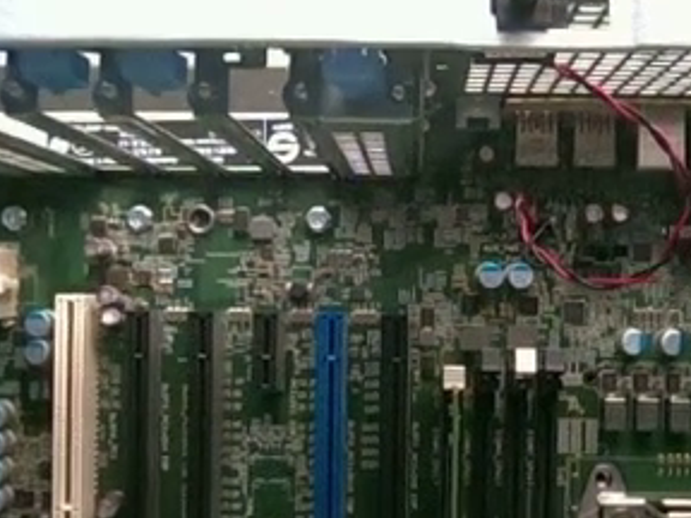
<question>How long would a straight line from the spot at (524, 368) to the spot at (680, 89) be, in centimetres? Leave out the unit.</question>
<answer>9</answer>
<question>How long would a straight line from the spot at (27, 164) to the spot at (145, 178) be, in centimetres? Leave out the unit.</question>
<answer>4</answer>
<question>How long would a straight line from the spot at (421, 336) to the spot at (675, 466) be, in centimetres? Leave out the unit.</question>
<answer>9</answer>
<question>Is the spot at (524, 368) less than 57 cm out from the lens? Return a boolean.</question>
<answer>True</answer>
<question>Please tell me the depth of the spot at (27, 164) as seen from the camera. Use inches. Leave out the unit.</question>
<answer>12</answer>
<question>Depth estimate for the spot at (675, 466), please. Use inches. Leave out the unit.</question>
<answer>12</answer>
